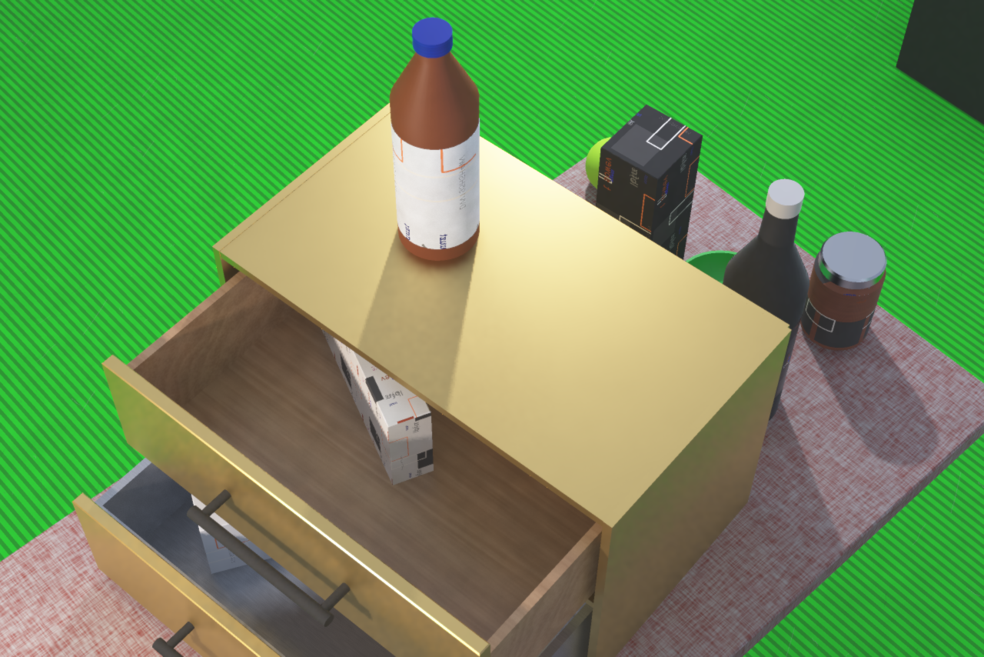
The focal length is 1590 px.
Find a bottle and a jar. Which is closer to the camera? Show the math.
Bottle: pixel (436, 148), depth ≈ 122.5 cm
Jar: pixel (843, 291), depth ≈ 153.5 cm
Compare the depths: 122.5 < 153.5
Closer: bottle
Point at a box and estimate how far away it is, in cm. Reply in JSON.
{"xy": [651, 178], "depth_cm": 148.0}
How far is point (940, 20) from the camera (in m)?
2.618
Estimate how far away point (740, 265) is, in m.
1.406
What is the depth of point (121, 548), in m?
1.341
